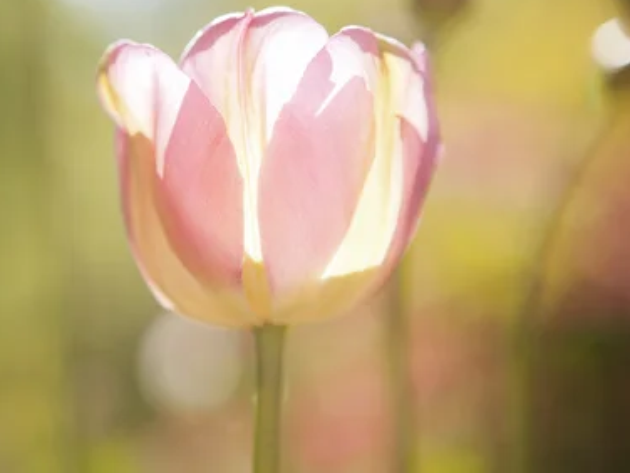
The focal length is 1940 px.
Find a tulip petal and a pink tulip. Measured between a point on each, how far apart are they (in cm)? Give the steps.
Tulip petal: pixel (381, 181), depth ≈ 33.6 cm
Pink tulip: pixel (272, 165), depth ≈ 33.7 cm
Offset in the image plane ≈ 1.9 cm
Depth offset = 33.7 − 33.6 = 0.1 cm
Distance = √(offset in the image plane² + depth offset²) = √(1.9² + 0.1²) = 1.9 cm
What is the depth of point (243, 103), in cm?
35.1
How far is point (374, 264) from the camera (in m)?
0.336
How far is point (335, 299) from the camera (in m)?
0.341
